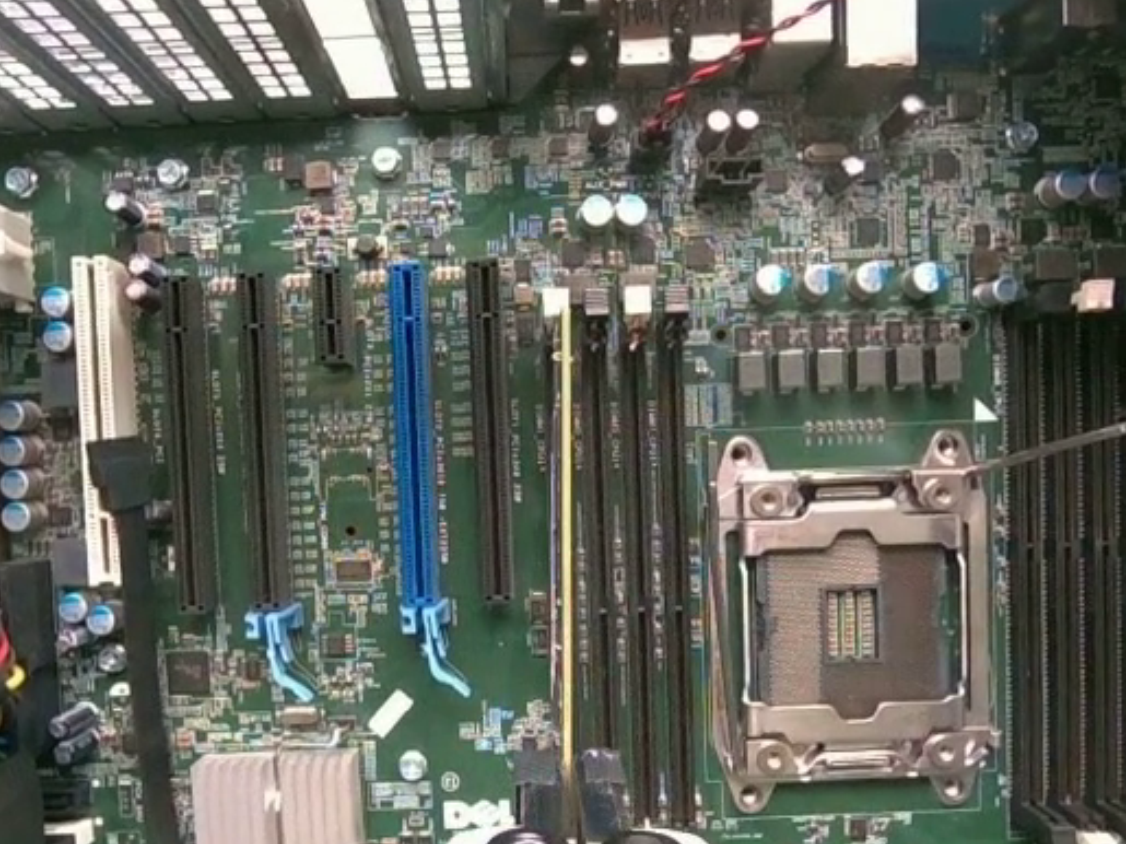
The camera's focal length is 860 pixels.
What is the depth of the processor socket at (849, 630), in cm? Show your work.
Real size ≈ 8.3 cm
Edges: (844, 473), (855, 779)
Apparent size = √((855 - 844)² + (779 - 473)²) = 306 px
Distance = focal length · real size / apparent size = 860 · 8.3 / 306 = 23.3 cm
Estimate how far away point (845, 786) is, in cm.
23.6
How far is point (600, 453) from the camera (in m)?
0.23
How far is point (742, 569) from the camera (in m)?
0.23
